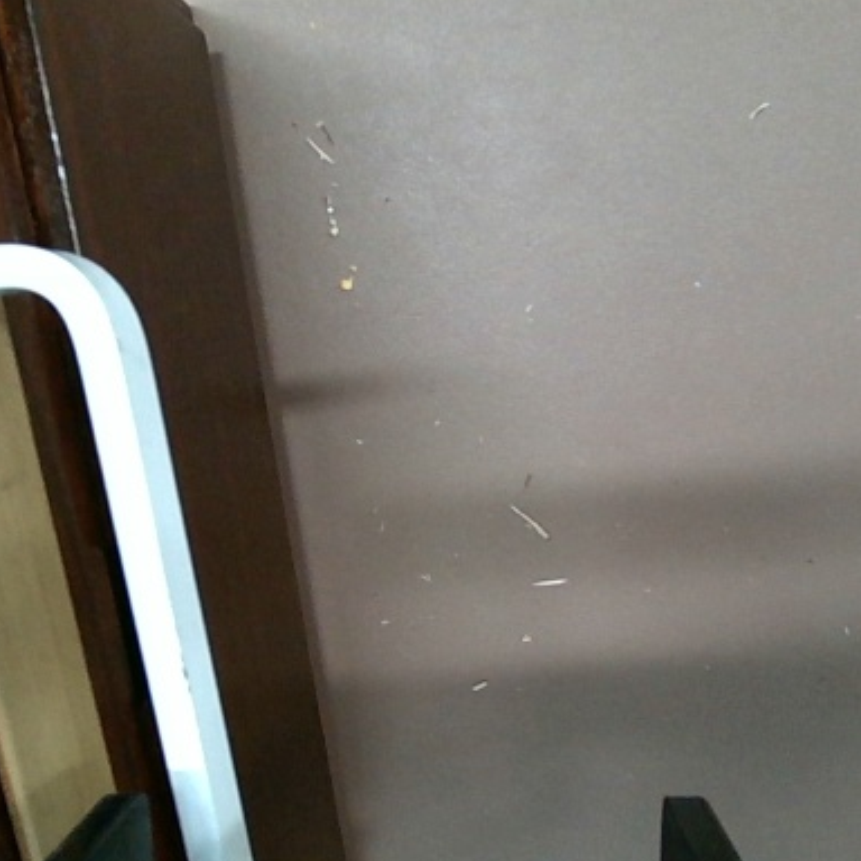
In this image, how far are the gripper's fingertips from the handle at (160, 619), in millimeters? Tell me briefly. approx 59 millimetres
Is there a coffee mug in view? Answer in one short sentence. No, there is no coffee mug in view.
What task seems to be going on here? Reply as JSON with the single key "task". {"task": "possibly opening or closing a drawer or door by its handle"}
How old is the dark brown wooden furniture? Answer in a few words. Can't tell from the photo.
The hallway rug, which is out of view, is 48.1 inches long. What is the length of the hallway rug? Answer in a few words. 48.1 inches
